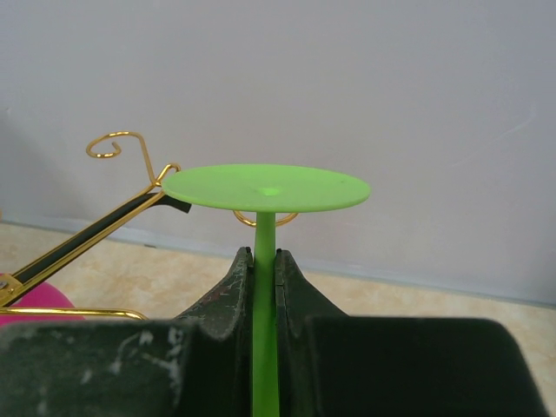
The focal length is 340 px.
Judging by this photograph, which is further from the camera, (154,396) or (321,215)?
(321,215)

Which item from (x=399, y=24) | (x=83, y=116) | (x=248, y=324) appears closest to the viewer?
(x=248, y=324)

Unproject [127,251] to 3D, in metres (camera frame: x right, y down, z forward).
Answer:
(-0.286, 0.076, 0.643)

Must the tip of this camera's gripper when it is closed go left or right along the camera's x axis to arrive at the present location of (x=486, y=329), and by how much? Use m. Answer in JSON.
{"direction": "right", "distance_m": 0.025}

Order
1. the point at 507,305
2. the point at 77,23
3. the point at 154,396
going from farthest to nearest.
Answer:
the point at 507,305 > the point at 77,23 > the point at 154,396

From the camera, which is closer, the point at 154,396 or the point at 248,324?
the point at 154,396

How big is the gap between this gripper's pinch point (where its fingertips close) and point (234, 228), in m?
0.452

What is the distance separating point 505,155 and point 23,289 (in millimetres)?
469

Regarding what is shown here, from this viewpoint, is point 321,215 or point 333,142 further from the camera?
point 321,215

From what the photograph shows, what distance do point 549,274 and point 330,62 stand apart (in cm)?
41.5

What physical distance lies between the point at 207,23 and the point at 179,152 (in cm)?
19.8

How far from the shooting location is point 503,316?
46.5 cm

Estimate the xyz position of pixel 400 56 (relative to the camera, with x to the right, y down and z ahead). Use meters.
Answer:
(0.129, -0.162, 0.353)

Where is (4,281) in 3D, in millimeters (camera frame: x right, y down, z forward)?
(-174, 44, 214)

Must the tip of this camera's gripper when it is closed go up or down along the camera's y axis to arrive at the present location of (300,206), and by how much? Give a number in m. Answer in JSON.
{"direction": "up", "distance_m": 0.022}

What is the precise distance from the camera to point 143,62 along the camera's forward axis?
444 mm

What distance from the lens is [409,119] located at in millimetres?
391

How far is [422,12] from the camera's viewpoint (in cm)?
32.3

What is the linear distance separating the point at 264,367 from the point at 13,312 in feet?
0.616

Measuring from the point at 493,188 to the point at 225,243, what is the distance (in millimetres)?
426

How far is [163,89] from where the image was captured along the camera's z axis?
461mm

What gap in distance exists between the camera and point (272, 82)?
16.17 inches

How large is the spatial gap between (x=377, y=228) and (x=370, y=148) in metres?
0.130

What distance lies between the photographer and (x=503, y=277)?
0.489 meters

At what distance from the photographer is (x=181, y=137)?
0.504m

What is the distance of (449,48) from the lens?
0.335 meters

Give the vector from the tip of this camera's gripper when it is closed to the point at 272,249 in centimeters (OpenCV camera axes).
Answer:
(0.2, -0.6, -2.1)
